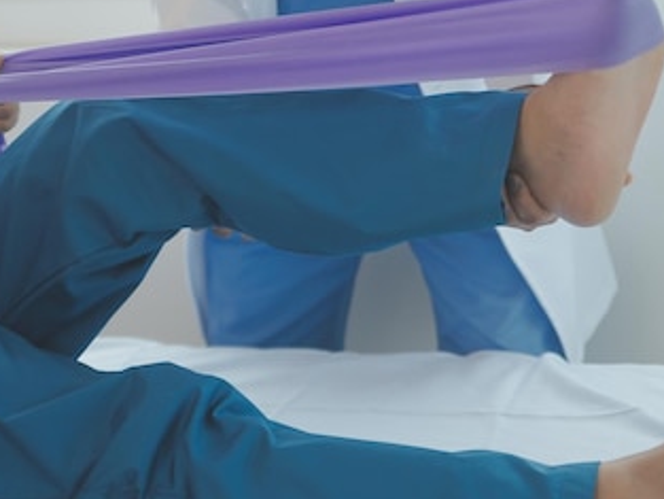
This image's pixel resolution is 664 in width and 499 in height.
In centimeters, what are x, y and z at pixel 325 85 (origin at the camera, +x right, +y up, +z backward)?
(-1, 14, -121)

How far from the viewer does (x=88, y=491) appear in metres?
1.32

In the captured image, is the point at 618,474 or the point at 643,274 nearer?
the point at 618,474

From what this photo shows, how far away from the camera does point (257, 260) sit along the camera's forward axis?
1990 millimetres

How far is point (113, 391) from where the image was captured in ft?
4.48

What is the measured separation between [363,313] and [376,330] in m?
0.04

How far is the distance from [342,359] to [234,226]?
20.7 inches

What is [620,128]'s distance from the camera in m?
1.22

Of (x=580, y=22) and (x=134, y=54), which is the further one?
(x=134, y=54)

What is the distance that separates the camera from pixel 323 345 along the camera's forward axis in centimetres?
211

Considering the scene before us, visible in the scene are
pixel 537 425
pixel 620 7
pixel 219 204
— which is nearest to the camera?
pixel 620 7

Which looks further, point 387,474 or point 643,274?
point 643,274

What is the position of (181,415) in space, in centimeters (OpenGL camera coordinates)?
(-14, -15, -134)

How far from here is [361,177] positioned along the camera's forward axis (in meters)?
1.28

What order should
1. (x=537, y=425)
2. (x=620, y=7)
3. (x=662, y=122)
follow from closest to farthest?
(x=620, y=7)
(x=537, y=425)
(x=662, y=122)

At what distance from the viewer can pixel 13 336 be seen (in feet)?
4.73

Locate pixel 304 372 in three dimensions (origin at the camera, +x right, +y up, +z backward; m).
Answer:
(-0.04, -0.16, -1.82)

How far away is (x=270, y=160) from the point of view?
1298mm

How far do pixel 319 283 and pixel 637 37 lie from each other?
3.13ft

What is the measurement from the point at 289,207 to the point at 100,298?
0.30 metres

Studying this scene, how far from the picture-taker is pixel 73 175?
1.38 meters

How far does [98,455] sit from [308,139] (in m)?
0.35

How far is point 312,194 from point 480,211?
0.15m
